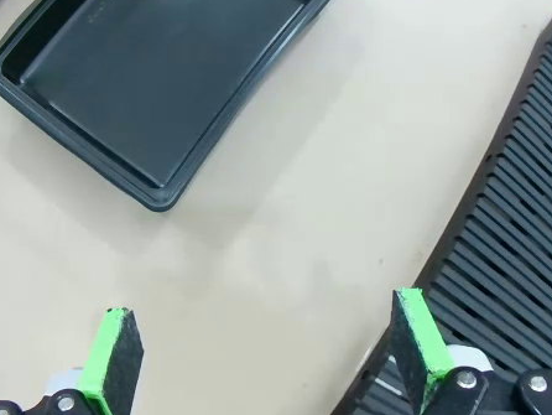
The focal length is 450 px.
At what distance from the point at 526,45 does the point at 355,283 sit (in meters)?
0.23

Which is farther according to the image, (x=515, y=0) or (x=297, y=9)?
(x=515, y=0)

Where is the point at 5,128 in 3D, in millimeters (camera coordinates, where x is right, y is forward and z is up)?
(-160, 230, 45)

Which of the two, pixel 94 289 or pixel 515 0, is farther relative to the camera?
pixel 515 0

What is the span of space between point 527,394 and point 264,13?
24.7 cm

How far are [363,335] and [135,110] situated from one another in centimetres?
18.4

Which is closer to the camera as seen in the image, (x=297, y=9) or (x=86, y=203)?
(x=86, y=203)

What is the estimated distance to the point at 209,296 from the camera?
242mm

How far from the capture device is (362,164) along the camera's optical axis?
26.3 centimetres

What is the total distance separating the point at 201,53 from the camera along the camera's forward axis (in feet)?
0.82

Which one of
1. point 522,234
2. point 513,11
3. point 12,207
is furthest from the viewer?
point 513,11

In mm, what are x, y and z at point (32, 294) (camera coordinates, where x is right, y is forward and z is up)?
(-137, 225, -50)

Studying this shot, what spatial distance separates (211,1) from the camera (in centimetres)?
25.5

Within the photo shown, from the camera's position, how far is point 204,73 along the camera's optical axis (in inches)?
9.83

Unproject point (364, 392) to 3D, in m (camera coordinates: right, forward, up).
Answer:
(0.048, 0.231, -0.102)

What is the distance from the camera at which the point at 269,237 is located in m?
0.25

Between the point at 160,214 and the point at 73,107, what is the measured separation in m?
0.08

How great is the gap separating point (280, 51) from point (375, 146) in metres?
0.08

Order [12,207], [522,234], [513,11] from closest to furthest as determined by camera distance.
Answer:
[12,207], [522,234], [513,11]

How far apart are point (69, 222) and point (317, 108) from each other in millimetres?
158

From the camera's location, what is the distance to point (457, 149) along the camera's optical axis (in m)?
0.28

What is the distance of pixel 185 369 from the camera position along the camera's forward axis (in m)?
0.23

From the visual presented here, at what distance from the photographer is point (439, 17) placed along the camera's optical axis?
0.933ft
